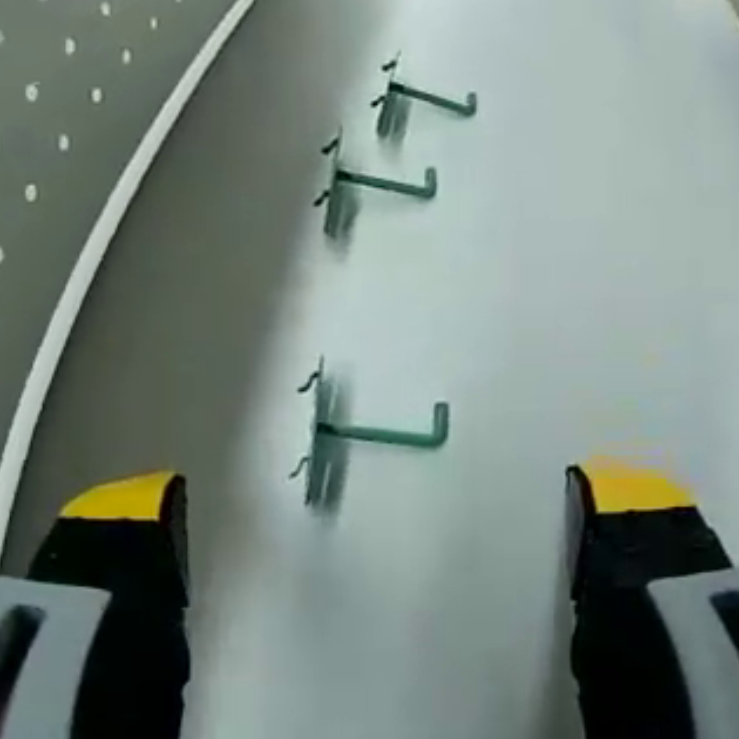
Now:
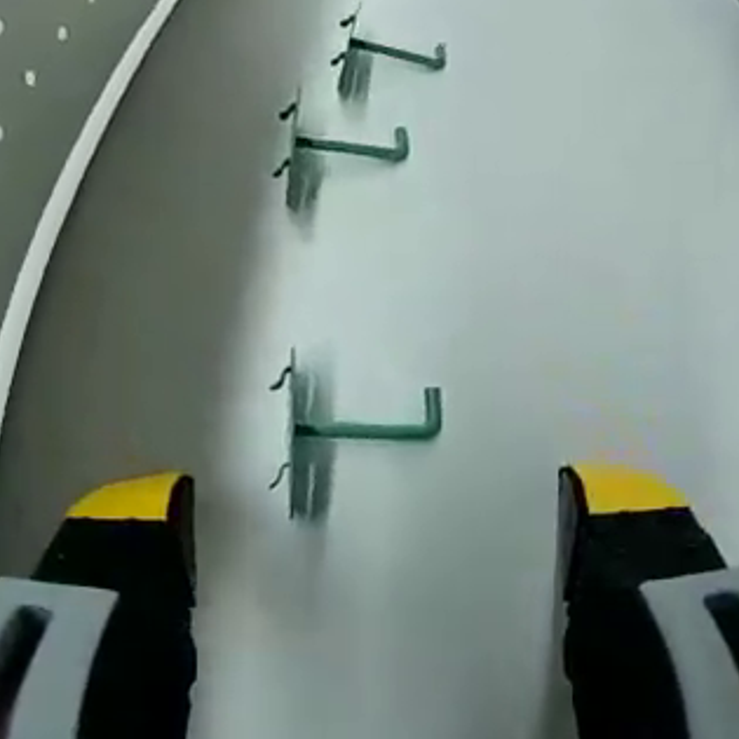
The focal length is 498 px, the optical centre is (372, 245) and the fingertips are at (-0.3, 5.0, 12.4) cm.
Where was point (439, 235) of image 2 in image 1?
[461, 267]
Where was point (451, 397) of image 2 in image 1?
[460, 411]
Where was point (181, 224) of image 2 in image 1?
[226, 243]
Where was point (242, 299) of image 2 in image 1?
[279, 314]
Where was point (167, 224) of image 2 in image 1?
[213, 242]
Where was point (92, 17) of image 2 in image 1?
[152, 45]
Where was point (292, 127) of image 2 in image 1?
[333, 161]
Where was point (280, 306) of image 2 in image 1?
[313, 322]
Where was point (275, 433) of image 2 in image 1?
[299, 431]
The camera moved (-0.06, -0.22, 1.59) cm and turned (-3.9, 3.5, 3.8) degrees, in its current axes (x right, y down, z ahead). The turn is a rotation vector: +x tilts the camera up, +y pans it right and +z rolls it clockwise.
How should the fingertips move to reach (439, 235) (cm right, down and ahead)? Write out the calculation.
In image 1: (461, 267)
Lens distortion: small
Without the rotation = (461, 267) rotated by (3.9, -3.5, -3.8) degrees = (430, 228)
Disparity in x = 430 - 439 = -9 px, too small to triangulate
Estimated depth ≈ 16.0 cm
Right of the camera = (x - centre x) * depth / focal length = (439 - 372) * 16.0 / 498 = 2.2 cm
Down from the camera = (y - centre y) * depth / focal length = (235 - 245) * 16.0 / 498 = -0.3 cm
Offset = (right, down, depth) - fingertips = (2.2, -0.3, 16.0) - (-0.3, 5.0, 12.4) = (2.5, -5.3, 3.6) cm
Between the fingers? no
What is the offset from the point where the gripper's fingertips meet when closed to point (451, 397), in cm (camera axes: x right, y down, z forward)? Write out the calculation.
In image 1: (460, 411)
Lens distortion: too large to triangulate
Estimated depth ≈ 13.5 cm
Right of the camera ≈ 2.2 cm
Down from the camera ≈ 4.3 cm
Offset = (right, down, depth) - fingertips = (2.2, 4.3, 13.5) - (-0.3, 5.0, 12.4) = (2.5, -0.7, 1.1) cm
Between the fingers? maybe
